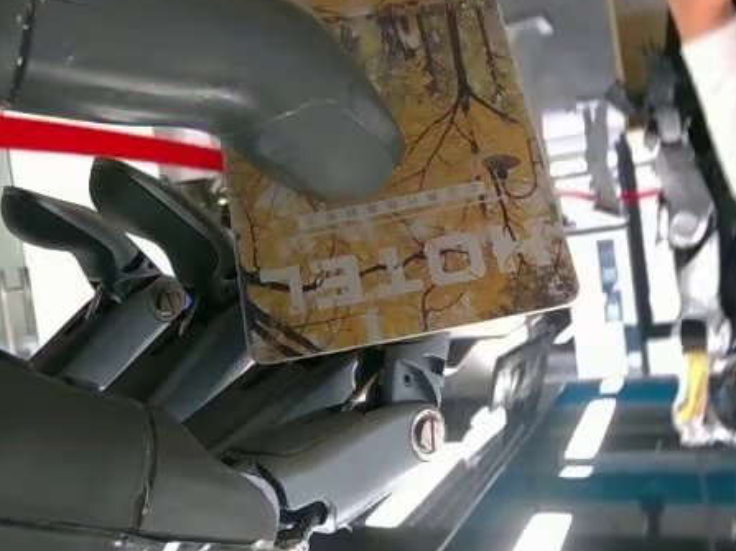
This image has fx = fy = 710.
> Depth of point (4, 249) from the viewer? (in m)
3.09
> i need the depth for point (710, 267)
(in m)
1.71
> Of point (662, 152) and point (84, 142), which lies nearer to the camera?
point (84, 142)
